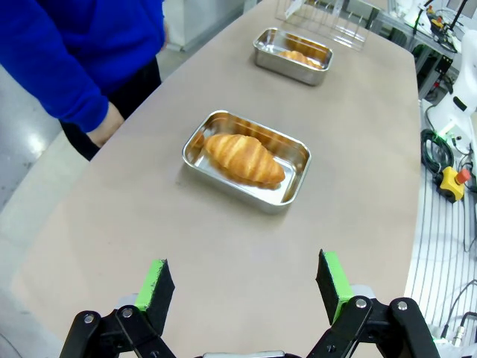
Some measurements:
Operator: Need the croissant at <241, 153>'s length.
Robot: 13.5 centimeters
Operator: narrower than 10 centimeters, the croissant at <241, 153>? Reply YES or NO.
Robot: YES
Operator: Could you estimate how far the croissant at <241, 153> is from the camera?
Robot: 42.8 centimeters
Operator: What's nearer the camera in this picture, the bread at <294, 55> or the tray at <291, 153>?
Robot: the tray
